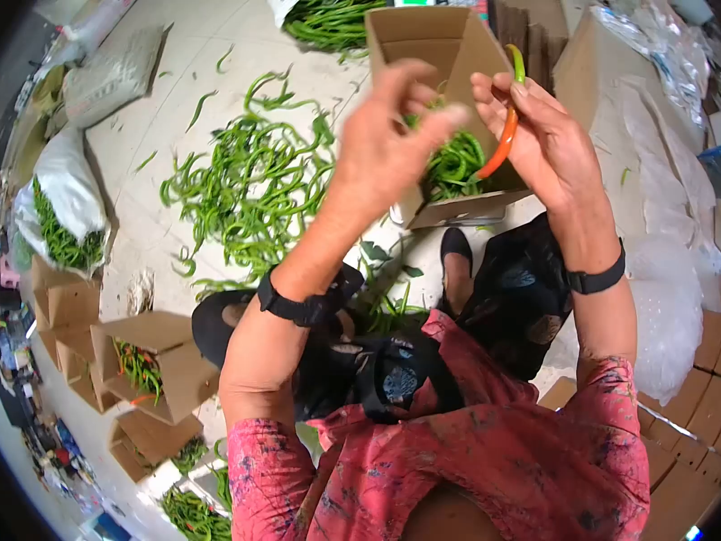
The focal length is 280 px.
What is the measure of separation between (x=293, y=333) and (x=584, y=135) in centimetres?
29.8

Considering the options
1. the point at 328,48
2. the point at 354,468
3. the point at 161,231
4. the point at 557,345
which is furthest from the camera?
the point at 161,231

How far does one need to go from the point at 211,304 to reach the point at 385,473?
0.317 m

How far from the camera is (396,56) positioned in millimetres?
441

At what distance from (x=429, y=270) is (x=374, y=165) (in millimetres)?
579

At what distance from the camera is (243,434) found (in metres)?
0.211

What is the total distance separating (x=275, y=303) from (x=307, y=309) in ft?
0.097

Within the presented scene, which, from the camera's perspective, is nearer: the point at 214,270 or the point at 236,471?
the point at 236,471

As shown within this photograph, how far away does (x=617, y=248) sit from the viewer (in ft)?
0.550

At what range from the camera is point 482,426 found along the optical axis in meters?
0.246

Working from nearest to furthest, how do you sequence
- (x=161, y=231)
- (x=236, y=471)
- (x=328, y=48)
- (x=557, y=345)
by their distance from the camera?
(x=236, y=471) < (x=557, y=345) < (x=328, y=48) < (x=161, y=231)

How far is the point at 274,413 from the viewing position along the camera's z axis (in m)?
0.244

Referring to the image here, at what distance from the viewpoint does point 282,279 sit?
21.9 centimetres

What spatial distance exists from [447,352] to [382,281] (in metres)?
0.366

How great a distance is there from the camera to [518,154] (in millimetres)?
197

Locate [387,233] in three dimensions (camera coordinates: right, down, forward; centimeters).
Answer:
(7.2, -9.9, 73.2)

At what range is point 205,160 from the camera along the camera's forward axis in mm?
780

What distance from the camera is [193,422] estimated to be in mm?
843

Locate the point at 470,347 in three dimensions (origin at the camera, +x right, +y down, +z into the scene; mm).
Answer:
(172, 124, 401)

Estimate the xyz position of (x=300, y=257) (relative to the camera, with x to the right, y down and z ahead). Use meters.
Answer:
(-0.046, -0.010, 0.211)

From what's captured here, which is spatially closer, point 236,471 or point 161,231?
point 236,471

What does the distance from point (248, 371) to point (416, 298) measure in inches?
21.88

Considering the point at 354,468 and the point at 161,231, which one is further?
the point at 161,231
